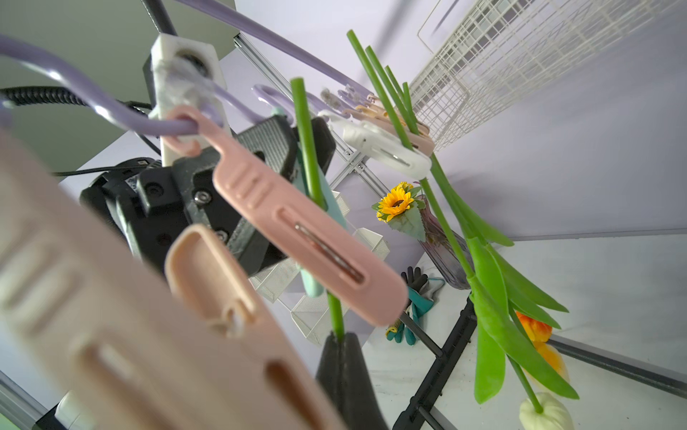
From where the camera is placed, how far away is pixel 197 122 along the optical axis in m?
0.068

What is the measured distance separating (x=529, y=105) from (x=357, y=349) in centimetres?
45.4

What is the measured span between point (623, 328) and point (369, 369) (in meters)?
0.504

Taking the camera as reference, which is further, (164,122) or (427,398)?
(427,398)

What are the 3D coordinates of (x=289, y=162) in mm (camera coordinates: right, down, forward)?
(-18, -16, 88)

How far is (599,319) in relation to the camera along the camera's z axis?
0.330 m

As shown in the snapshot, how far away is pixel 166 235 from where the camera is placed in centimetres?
12.4

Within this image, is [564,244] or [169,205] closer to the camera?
[169,205]

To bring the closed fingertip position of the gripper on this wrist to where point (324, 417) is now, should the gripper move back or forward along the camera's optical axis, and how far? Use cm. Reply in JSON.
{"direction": "back", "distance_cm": 4.1}

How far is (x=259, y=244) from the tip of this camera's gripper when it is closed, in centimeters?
5.4

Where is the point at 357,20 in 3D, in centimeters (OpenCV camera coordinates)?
(3.5, -34.0, 46.4)

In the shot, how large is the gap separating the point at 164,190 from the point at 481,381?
0.272 m

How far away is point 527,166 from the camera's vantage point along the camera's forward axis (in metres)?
0.442

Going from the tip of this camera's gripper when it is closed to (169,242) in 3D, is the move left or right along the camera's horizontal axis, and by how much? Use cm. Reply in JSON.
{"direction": "left", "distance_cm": 8.8}

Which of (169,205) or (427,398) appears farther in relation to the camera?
(427,398)

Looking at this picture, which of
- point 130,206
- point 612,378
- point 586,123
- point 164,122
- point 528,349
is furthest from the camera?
point 586,123

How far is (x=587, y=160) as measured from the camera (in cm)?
36.9

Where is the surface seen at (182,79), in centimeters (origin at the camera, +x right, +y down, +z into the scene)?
(-9.3, -7.2, 14.2)

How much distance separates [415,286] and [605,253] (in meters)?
0.381

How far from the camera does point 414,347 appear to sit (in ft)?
1.854

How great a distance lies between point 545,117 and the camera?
370 millimetres

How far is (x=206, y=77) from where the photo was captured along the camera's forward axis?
0.152 metres

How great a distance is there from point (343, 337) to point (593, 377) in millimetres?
402

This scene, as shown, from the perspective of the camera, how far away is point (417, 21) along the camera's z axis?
1.283 ft

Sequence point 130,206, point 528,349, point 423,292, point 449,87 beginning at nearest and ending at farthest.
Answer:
1. point 130,206
2. point 528,349
3. point 449,87
4. point 423,292

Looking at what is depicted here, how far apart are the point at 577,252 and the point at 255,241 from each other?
0.551 m

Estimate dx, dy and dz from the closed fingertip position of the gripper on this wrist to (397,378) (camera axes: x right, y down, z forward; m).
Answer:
(0.130, 0.304, 0.446)
